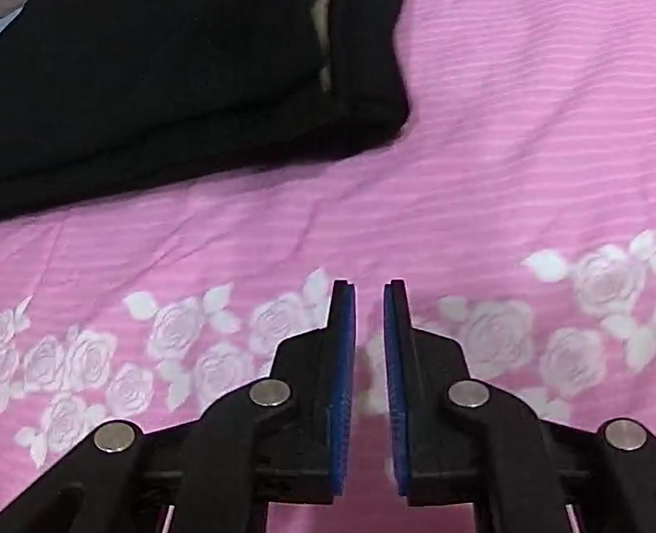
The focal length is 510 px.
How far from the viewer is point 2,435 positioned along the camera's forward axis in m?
0.174

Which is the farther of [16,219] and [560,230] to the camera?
[16,219]

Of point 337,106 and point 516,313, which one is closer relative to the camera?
point 516,313

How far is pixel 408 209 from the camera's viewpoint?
17.9cm

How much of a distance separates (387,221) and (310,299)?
0.039 m

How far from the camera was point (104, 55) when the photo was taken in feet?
0.720

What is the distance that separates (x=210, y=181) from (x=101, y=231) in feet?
0.194

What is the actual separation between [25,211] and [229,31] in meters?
0.157

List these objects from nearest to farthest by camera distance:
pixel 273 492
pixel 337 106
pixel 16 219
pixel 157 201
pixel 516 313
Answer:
pixel 273 492, pixel 516 313, pixel 337 106, pixel 157 201, pixel 16 219

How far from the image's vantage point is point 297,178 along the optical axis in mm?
201

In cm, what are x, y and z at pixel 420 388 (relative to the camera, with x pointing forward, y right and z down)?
(8.8, 1.6, 2.2)

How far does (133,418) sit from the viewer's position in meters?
0.165

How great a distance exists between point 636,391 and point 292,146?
160 mm

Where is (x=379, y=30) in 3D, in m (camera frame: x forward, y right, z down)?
(0.186, 0.020, -0.093)

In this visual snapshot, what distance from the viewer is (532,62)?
0.199m

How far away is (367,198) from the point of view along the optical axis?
0.187 metres

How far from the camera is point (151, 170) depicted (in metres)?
0.212

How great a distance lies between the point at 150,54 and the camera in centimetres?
20.3

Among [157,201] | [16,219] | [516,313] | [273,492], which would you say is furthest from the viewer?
[16,219]

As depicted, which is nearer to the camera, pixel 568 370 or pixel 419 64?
pixel 568 370

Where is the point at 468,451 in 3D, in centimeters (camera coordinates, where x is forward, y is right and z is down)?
(7.5, 2.1, 3.0)

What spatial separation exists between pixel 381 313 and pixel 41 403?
0.140m

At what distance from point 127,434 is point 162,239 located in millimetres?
139
